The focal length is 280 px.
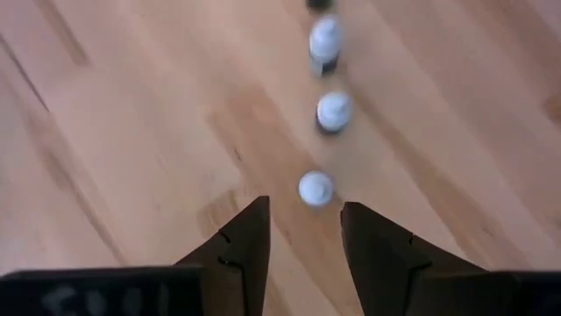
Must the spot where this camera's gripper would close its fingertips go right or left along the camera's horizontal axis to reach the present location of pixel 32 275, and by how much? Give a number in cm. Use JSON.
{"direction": "left", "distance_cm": 4.1}

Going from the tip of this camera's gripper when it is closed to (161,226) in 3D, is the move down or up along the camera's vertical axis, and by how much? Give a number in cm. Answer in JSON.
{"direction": "down", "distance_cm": 2.4}

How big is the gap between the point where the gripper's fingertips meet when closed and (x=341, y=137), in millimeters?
84

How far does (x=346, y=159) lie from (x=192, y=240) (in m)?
0.11

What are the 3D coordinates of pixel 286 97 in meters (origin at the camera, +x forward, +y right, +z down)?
(0.185, 0.002, -0.041)

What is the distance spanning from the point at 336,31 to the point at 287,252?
0.429 ft

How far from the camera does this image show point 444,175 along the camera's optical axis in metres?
0.17

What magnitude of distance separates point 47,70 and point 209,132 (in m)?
0.13

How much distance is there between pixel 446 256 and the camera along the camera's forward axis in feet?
0.21

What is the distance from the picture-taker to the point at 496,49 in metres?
0.18

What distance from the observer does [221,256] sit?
0.06 m

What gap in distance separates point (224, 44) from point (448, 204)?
177mm

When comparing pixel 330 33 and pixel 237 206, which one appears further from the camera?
pixel 237 206

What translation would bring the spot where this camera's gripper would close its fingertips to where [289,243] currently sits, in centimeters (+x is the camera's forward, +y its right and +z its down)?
(7.0, -0.6, 3.3)

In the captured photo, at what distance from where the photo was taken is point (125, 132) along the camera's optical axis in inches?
7.54

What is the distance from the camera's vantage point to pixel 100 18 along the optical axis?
0.649ft

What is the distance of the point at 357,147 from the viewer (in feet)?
0.59

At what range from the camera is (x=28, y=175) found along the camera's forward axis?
0.20 meters

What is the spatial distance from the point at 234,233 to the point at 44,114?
20.4cm

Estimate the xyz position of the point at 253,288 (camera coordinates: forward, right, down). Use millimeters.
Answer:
(74, -8, 33)

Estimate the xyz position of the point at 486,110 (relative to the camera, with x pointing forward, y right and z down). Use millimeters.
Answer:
(176, 127, -32)

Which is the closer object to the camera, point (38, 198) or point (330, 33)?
point (330, 33)

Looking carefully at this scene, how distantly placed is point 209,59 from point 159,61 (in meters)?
0.04

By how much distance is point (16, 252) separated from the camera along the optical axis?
7.56 inches
